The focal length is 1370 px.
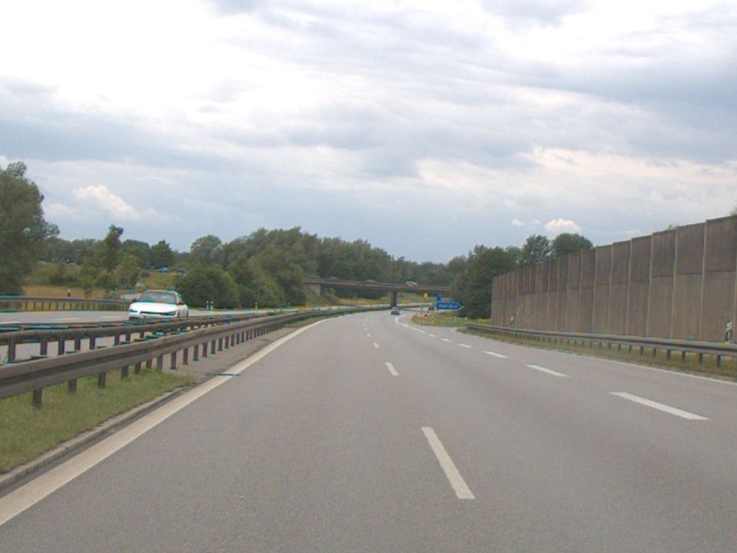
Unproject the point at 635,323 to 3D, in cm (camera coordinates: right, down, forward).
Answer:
(1074, 181, 5479)

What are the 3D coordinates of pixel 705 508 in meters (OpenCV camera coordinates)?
(2.60, 1.71, 10.50)

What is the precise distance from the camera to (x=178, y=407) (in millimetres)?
19438

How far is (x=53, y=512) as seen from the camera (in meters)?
9.98

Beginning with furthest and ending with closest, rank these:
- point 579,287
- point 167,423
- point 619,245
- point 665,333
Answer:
point 579,287
point 619,245
point 665,333
point 167,423

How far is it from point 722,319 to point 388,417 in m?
25.7

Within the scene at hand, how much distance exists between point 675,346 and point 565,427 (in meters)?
23.9

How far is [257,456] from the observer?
45.0 feet

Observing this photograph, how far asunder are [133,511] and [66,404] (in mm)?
6623

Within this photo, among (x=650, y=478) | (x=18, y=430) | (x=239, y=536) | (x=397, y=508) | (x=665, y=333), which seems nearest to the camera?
(x=239, y=536)

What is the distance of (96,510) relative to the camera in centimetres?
1007

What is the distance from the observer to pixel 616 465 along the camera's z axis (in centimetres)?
1341

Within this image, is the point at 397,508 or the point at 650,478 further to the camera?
the point at 650,478

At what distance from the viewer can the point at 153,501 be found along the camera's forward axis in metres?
10.6

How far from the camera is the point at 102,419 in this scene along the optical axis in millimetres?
16233

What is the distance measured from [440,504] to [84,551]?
3.11m

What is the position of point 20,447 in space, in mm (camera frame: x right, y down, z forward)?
(-3165, 1483, 12619)

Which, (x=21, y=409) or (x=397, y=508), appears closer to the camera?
(x=397, y=508)

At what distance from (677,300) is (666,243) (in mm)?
2746

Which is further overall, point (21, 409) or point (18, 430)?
point (21, 409)

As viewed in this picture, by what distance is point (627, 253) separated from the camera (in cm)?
5727

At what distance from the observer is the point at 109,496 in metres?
10.8

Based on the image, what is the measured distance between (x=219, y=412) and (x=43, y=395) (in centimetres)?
333
